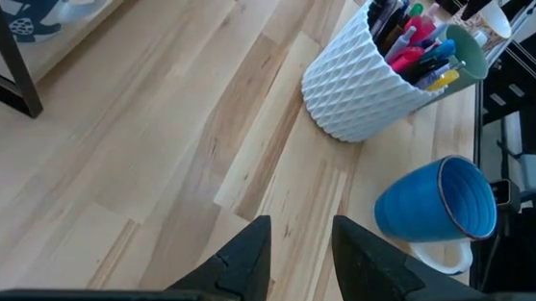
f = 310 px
Operator: Distance from the jaw tips to the blue-and-white patterned mug near (37, 17) along the approach axis?
Robot: 125 millimetres
Operator: How big is the sideways gap from the hand to the blue-and-white patterned mug near (37, 17), and which way?
Robot: 166 millimetres to the left
Operator: Should the arm shift up or down, in the image from its camera, to be aimed at the blue-and-white patterned mug near (37, 17)?
Robot: Up
